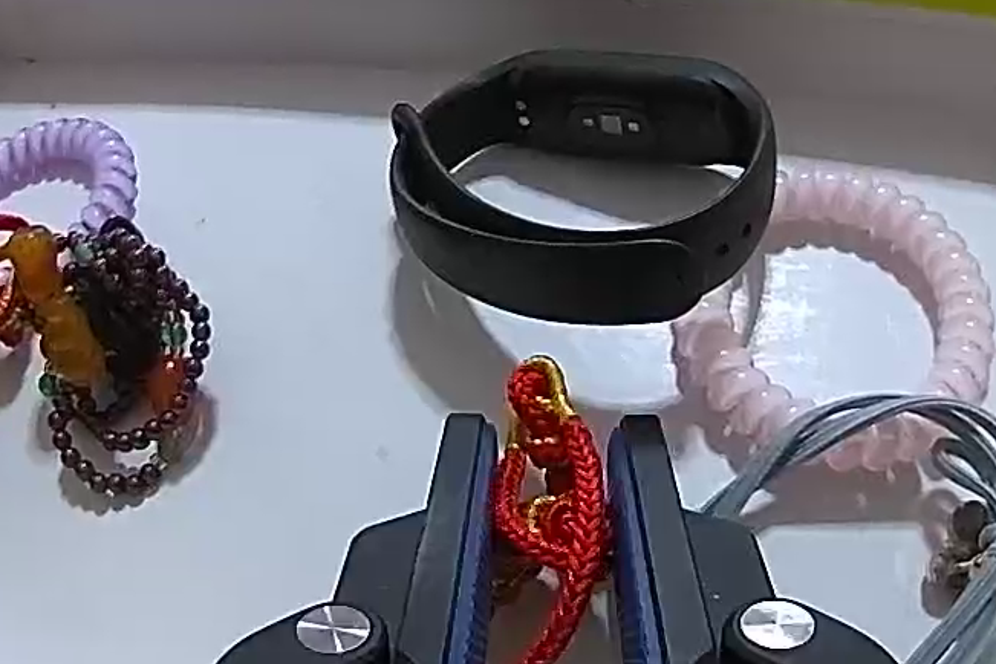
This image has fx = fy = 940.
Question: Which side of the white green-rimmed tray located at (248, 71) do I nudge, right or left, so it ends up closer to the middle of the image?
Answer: left

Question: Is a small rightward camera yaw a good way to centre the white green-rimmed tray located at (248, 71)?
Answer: no

